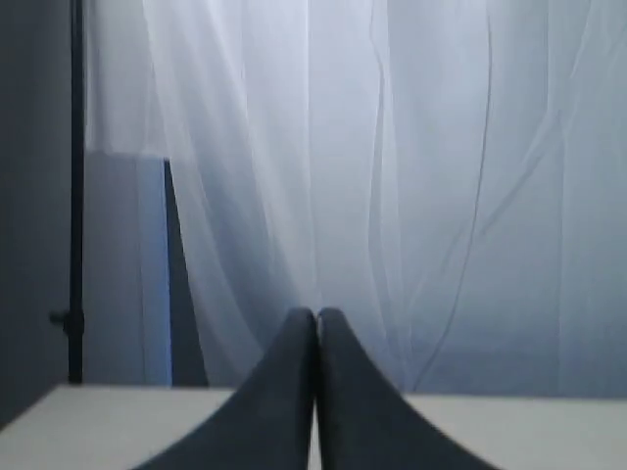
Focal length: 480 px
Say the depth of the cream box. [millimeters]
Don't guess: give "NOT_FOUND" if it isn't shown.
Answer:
NOT_FOUND
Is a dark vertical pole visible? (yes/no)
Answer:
Yes
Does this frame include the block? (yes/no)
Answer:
No
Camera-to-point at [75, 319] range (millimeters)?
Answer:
824 millimeters
